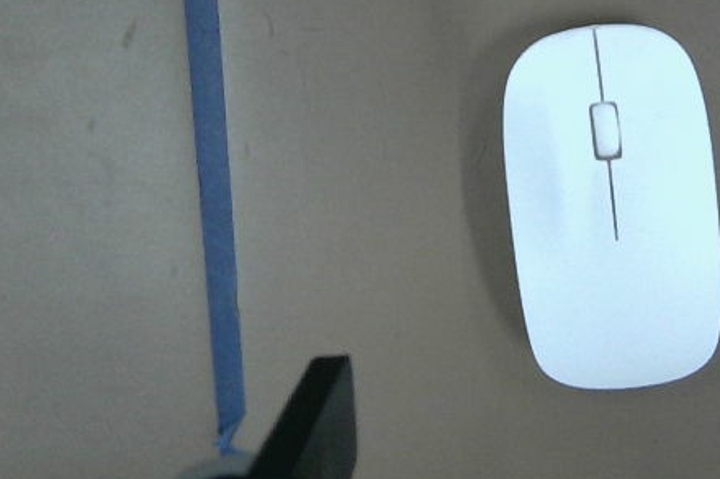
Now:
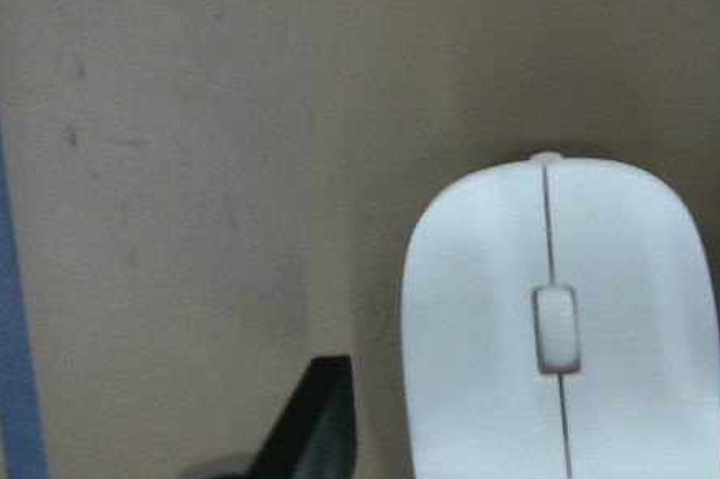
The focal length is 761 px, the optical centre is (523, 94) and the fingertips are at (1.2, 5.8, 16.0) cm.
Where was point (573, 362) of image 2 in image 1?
[617, 151]
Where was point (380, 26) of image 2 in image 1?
out of view
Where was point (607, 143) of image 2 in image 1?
[634, 17]
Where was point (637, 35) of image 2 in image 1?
out of view
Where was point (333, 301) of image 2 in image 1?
[448, 135]
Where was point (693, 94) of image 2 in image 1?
out of view
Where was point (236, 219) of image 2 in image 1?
[381, 78]
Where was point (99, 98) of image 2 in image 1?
[290, 0]
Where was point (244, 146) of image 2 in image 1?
[389, 27]
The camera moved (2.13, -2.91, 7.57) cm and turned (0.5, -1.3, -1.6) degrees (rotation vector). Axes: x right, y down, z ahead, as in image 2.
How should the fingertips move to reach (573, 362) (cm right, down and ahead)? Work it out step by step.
Match in image 1: (617, 151)
Lens distortion: small
Corrected for the turn = (617, 151) rotated by (-0.5, 1.3, 1.6) degrees = (633, 161)
Shift in y = 161 - 362 = -201 px
Pixels from centre = 161 - 94 = 67 px
Depth = (focal length × move down - pixels from centre × move ahead) / shift = (761 × (-2.91) - 67 × 7.57) / (-201) = (-2214.51 - 507.19) / (-201) = -2721.7 / (-201) = 13.5 cm
Right of the camera = (x - centre x) × depth / focal length = (573 - 523) × 13.5 / 761 = 0.9 cm
Down from the camera = (y - centre y) × depth / focal length = (362 - 94) × 13.5 / 761 = 4.8 cm
Offset = (right, down, depth) - fingertips = (0.9, 4.8, 13.5) - (1.2, 5.8, 16.0) = (-0.3, -1.0, -2.5) cm
Between the fingers? maybe
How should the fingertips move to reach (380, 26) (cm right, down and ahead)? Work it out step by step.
Match in image 1: out of view, so can't triangulate
Depth by eye ≈ 14.4 cm
Right of the camera = (x - centre x) × depth / focal length = (380 - 523) × 14.4 / 761 = -2.7 cm
Down from the camera = (y - centre y) × depth / focal length = (26 - 94) × 14.4 / 761 = -1.3 cm
Offset = (right, down, depth) - fingertips = (-2.7, -1.3, 14.4) - (1.2, 5.8, 16.0) = (-3.9, -7.1, -1.6) cm
Between the fingers? no
